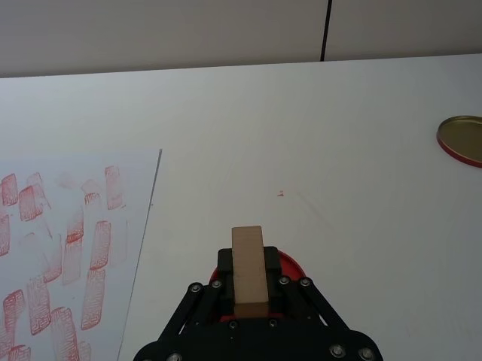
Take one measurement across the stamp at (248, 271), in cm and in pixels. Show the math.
Actual span ≈ 1.7 cm
Endpoints: (233, 272), (265, 271)
Span in the image = √((265 − 233)² + (272 − 271)²) = 32 px
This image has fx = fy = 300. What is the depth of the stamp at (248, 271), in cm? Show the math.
Depth = focal length × actual span / span in the image = 300 × 1.7 / 32 = 15.9 cm
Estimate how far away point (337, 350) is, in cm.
10.0
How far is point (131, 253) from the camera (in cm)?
21.9
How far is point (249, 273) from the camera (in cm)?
15.8
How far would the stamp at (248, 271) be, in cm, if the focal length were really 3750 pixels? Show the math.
Depth = focal length × actual span / span in the image = 3750 × 1.7 / 32 = 199.2 cm
